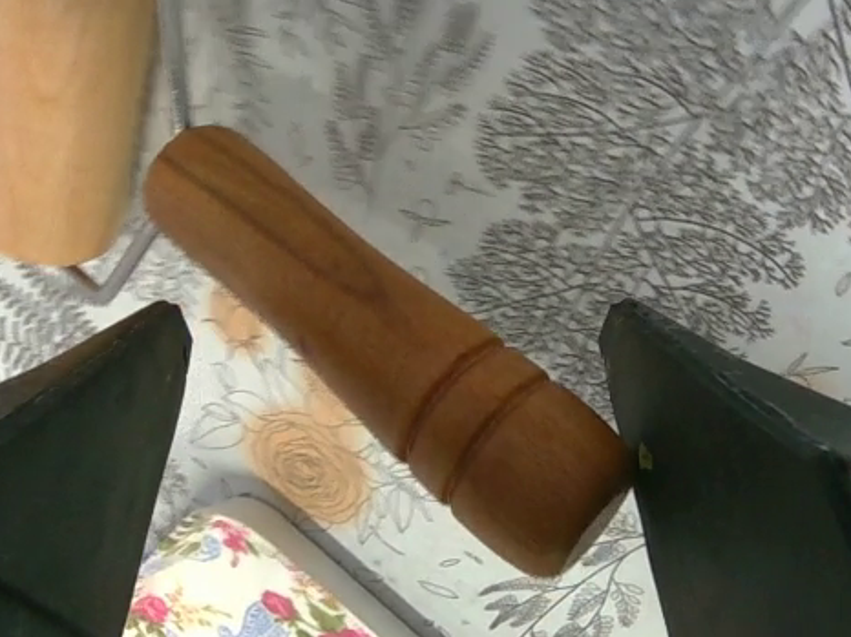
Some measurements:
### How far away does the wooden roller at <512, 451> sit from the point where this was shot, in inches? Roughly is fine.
~5 inches

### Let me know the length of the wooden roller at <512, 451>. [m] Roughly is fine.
~0.11 meters

